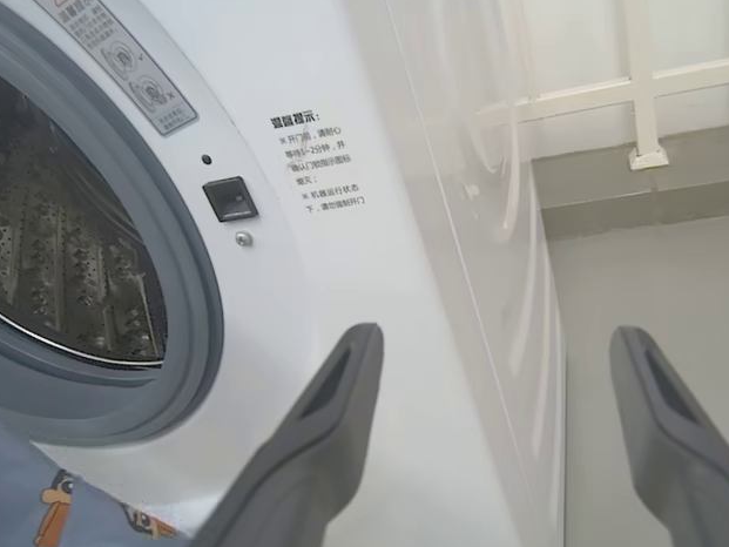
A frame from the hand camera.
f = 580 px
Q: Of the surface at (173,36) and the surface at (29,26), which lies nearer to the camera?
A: Pretty sure it's the surface at (173,36).
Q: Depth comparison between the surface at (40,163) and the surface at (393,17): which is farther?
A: It's the surface at (40,163).
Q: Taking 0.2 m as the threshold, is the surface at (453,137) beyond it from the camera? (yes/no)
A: yes
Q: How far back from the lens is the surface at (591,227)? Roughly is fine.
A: The depth is 1.08 m.
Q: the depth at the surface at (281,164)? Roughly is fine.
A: Roughly 0.27 m.
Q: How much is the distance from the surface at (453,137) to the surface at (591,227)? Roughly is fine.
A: approx 0.84 m
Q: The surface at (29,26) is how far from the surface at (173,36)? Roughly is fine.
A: About 0.09 m apart.
